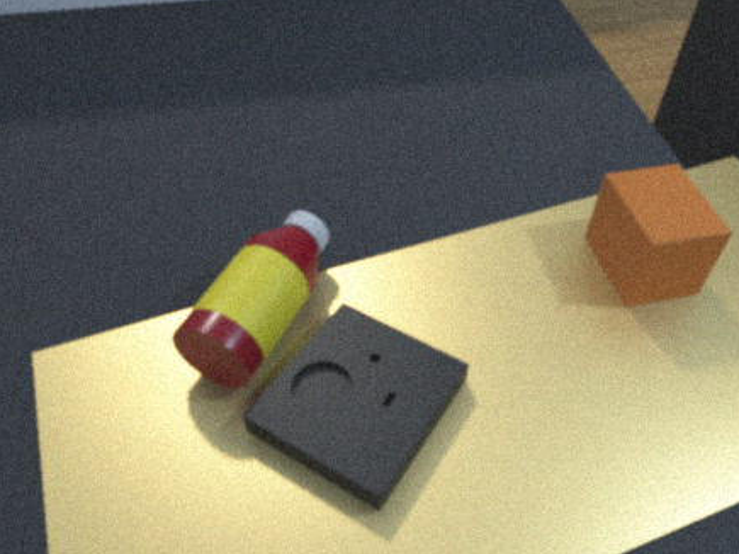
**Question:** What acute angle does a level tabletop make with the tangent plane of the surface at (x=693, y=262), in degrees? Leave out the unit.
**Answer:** 90

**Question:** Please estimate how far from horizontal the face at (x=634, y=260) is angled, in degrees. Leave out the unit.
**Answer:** 90

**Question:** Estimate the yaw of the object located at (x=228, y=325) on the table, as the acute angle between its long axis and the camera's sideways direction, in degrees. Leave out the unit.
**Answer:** 65

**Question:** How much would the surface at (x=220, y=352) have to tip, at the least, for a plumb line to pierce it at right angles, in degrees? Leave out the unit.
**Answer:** 89

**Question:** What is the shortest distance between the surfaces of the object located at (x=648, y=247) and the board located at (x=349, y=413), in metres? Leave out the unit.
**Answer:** 0.122

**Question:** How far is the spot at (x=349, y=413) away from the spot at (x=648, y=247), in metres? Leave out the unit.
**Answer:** 0.201

